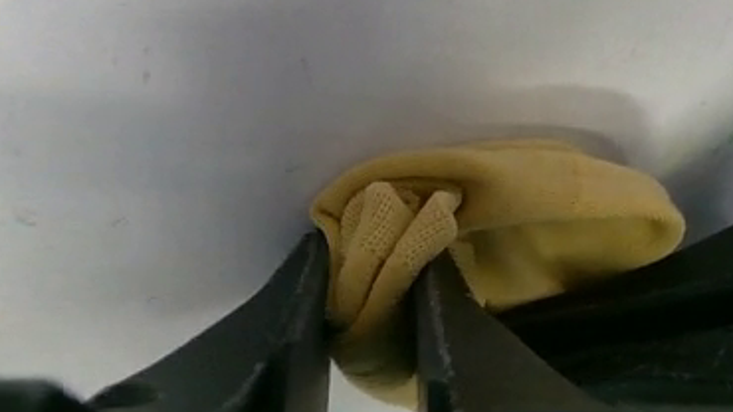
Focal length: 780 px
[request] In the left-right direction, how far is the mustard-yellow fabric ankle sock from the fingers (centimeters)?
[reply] Right 3 cm.
